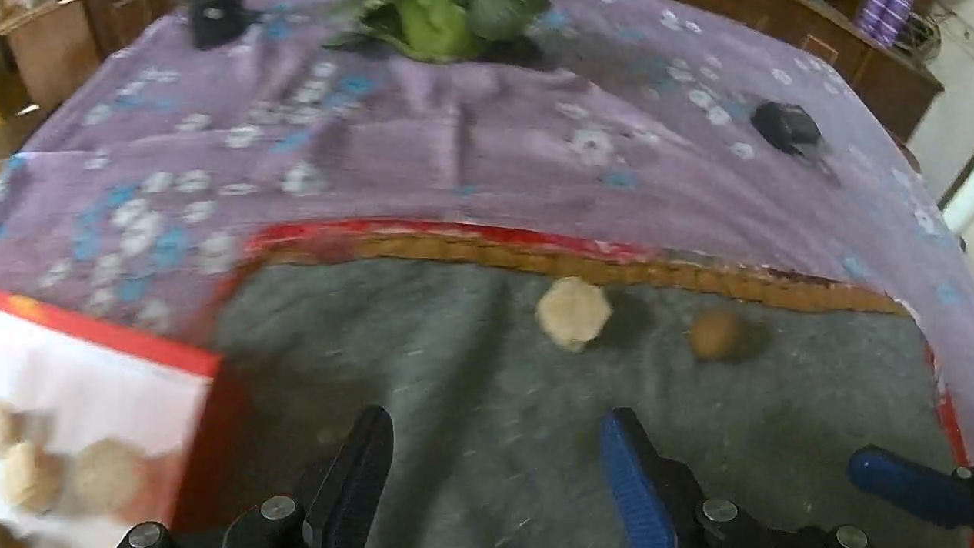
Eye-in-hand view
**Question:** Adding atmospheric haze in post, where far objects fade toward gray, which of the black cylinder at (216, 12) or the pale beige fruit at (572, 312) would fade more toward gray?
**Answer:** the black cylinder

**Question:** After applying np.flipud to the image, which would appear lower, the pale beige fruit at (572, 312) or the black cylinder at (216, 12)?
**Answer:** the black cylinder

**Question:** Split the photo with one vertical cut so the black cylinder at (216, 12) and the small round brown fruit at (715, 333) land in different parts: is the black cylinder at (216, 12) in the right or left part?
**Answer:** left

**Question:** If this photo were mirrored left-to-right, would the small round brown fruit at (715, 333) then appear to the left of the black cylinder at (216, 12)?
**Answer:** yes

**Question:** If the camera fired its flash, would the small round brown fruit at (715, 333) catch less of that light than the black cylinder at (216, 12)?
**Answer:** no

